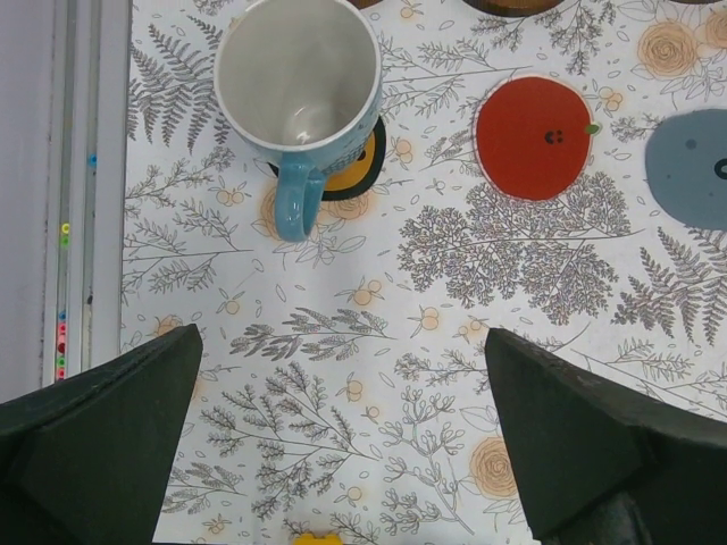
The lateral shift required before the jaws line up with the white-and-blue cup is 3 cm to the left.
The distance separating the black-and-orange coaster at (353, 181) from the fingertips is 20 cm.
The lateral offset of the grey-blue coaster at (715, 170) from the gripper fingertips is 25 cm to the right.
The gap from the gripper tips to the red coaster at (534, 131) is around 25 cm.
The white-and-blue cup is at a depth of 29 cm.
